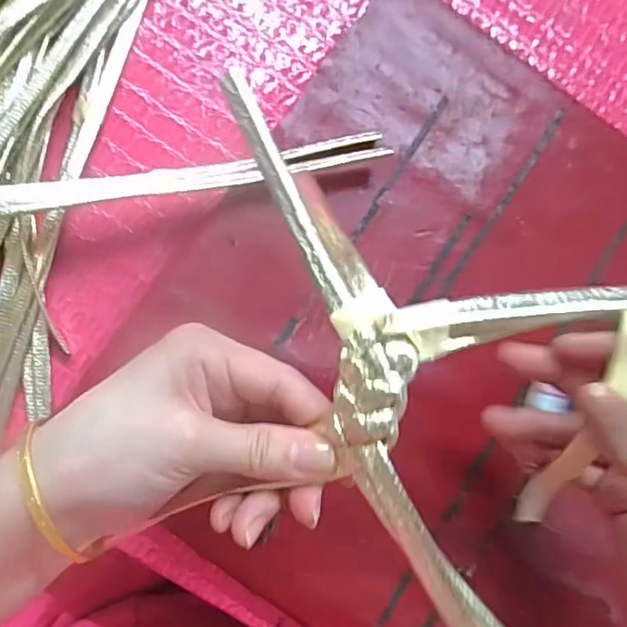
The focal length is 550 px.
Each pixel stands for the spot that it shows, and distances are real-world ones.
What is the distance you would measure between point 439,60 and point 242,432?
9.28 inches

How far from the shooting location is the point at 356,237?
0.300 metres

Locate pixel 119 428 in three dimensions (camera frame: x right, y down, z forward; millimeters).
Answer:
(-62, 37, 165)

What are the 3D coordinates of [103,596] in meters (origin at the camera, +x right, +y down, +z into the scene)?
(-0.155, 0.209, 0.367)

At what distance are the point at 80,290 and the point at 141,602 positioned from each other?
24.0cm

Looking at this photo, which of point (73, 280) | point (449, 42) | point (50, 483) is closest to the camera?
point (50, 483)

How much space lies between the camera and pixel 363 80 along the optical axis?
0.311m

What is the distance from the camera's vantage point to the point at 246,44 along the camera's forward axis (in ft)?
1.065

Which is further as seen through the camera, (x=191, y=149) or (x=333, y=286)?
(x=191, y=149)

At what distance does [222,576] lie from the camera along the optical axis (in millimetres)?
285

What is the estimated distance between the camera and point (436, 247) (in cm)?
30.9

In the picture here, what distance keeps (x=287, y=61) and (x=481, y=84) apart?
0.337 feet

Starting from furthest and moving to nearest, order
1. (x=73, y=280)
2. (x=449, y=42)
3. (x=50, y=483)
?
1. (x=449, y=42)
2. (x=73, y=280)
3. (x=50, y=483)

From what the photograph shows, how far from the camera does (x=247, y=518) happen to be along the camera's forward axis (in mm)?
179

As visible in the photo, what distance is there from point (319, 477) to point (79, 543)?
0.092 meters

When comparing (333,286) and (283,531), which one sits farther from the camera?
(283,531)

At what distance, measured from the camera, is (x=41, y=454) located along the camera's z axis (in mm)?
164

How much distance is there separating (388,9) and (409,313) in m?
0.213

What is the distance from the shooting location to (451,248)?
31.0 centimetres

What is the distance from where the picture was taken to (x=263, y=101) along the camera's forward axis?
12.53 inches

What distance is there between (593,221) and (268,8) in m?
0.210

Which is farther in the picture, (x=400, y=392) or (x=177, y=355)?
(x=177, y=355)

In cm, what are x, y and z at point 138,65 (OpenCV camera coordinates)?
(-9.8, -13.4, 31.1)
